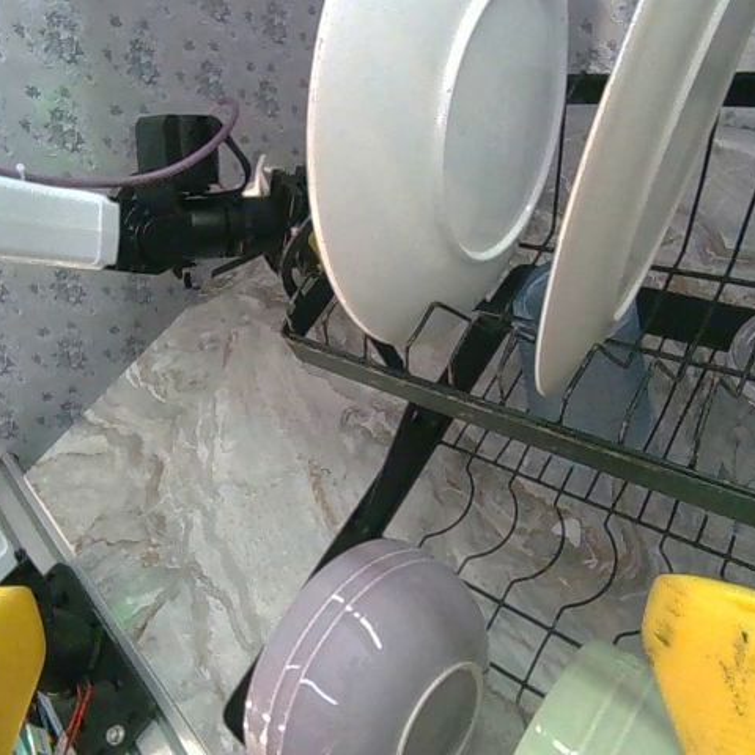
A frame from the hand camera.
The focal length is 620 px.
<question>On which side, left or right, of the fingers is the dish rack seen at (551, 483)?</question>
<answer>Right</answer>
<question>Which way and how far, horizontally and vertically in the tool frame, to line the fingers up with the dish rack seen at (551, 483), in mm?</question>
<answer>Right by 163 mm, down by 198 mm</answer>
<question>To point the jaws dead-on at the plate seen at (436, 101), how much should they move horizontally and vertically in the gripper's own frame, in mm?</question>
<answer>Right by 34 mm, up by 68 mm</answer>
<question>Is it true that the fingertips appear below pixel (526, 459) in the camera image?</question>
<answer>Yes</answer>
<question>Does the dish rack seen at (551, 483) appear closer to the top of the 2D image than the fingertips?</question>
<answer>Yes</answer>
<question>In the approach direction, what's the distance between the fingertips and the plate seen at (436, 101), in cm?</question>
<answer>16 cm</answer>
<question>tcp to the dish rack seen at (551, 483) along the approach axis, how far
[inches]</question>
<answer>12 in</answer>
